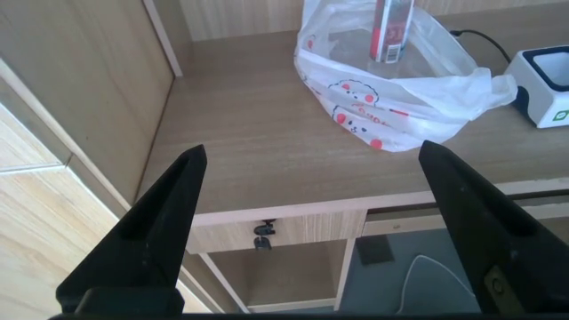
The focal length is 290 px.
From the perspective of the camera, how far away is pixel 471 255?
0.306ft

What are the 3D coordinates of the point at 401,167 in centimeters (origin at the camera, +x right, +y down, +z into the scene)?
(15.9, 0.4, 40.1)

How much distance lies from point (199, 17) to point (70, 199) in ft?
1.510

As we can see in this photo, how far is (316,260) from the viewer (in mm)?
894

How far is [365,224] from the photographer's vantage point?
0.467m

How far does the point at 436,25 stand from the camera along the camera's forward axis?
456mm

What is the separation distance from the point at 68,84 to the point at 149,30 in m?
0.238

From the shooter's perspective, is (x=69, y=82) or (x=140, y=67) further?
(x=140, y=67)

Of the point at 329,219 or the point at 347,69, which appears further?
the point at 329,219

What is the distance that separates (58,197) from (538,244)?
41.3 centimetres

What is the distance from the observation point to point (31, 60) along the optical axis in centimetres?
25.3

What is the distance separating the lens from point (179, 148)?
1.479 feet

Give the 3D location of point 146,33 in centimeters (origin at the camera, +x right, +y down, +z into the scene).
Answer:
(-22.7, -21.4, 47.1)

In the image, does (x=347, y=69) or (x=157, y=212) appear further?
(x=347, y=69)

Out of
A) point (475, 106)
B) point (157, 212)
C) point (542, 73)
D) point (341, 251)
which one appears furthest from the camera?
point (341, 251)

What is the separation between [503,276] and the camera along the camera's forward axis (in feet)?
0.258

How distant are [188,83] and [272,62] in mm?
167

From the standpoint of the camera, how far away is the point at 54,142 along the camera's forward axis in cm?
28.2

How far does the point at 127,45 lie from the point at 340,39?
14.73 inches

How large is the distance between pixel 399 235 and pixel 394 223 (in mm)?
671

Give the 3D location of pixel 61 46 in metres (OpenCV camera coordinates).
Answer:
(-0.224, -0.118, 0.289)

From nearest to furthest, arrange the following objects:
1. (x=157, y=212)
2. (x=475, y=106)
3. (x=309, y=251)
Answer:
(x=157, y=212)
(x=475, y=106)
(x=309, y=251)

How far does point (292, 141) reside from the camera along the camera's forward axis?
0.444 meters
